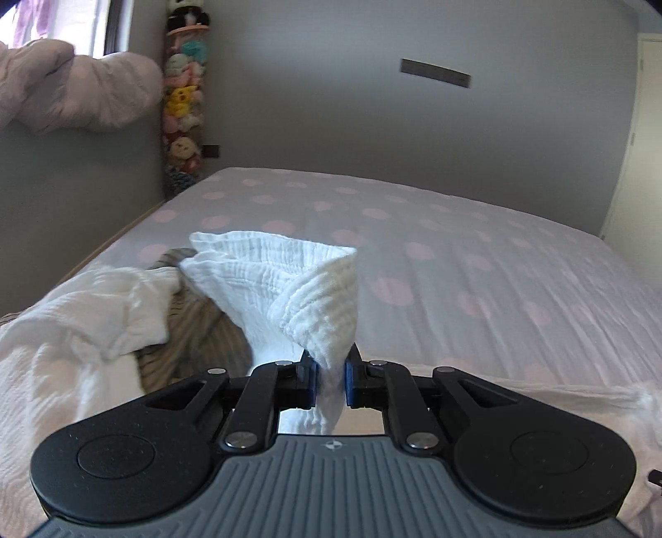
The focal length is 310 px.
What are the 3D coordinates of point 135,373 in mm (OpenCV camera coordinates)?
(-211, 103, 270)

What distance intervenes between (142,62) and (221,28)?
0.60 meters

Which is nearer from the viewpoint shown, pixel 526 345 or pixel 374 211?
pixel 526 345

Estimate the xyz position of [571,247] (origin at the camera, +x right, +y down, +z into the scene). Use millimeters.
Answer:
(854, -104, 859)

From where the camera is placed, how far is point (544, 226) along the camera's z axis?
39.01 inches

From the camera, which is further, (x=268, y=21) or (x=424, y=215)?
(x=268, y=21)

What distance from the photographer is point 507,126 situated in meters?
1.56

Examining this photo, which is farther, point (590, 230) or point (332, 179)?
point (590, 230)

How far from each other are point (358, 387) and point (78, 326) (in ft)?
0.93

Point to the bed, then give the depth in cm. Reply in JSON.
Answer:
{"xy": [476, 249], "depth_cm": 71.2}

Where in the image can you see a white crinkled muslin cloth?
[285,281]

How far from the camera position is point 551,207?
1.78m

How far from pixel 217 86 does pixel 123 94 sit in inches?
28.08

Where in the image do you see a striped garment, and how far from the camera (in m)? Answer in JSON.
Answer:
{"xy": [198, 331], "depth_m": 0.349}

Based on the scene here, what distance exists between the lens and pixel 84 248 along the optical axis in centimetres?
115.1

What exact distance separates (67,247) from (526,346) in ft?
5.52

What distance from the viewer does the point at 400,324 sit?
0.45 metres

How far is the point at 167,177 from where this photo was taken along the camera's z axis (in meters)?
1.71

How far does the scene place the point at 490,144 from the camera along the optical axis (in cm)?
163.7

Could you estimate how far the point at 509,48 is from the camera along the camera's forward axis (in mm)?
1279
